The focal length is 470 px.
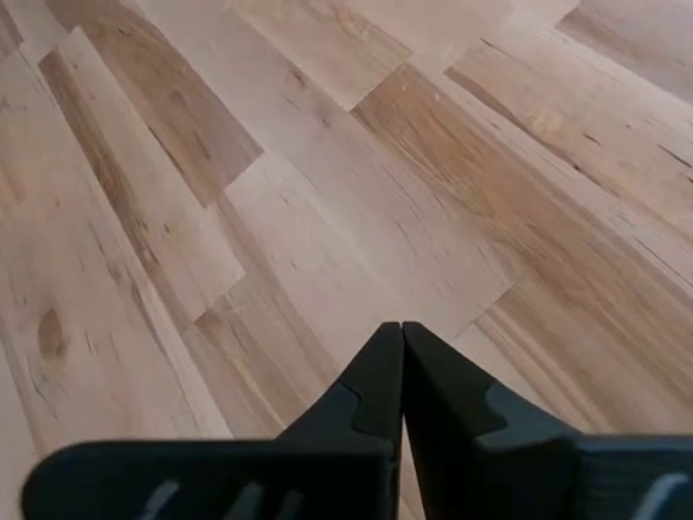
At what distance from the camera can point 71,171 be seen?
0.301 m

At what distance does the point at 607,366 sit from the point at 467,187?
0.087 meters

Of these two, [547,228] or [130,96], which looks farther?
[130,96]

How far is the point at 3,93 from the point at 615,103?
1.372 ft

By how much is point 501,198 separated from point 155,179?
7.51 inches

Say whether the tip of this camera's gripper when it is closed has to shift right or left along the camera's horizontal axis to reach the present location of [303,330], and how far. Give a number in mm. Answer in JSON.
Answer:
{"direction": "left", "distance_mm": 32}

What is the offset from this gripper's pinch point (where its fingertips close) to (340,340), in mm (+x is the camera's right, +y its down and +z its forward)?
(-17, 14, 86)

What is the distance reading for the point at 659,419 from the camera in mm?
145

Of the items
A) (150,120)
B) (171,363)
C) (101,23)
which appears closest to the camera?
(171,363)

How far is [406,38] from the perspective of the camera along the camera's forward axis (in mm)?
237

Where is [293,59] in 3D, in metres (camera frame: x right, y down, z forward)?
(-0.029, -0.111, 0.262)

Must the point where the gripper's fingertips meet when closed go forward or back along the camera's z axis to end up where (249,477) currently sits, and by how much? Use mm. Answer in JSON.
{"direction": "back", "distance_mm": 73}

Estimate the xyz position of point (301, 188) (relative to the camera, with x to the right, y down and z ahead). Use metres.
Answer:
(-0.022, -0.035, 0.229)

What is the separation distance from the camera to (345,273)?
8.05 inches

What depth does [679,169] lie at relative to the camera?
0.168m

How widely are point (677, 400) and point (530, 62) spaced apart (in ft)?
0.486

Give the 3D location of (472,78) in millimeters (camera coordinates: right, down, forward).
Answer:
(58, -84, 214)

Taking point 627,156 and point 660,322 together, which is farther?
point 627,156

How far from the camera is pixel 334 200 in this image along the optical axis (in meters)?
0.220

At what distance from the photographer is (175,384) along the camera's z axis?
21.7 cm

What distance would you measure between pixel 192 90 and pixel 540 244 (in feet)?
0.723

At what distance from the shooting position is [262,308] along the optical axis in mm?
214

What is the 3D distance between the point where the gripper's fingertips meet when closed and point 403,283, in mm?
85

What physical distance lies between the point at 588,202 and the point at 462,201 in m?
0.048

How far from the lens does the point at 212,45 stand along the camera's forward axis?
0.958ft

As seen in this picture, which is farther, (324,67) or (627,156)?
(324,67)

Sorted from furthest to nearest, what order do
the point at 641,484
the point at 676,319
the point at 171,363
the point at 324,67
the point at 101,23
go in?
the point at 101,23
the point at 324,67
the point at 171,363
the point at 676,319
the point at 641,484
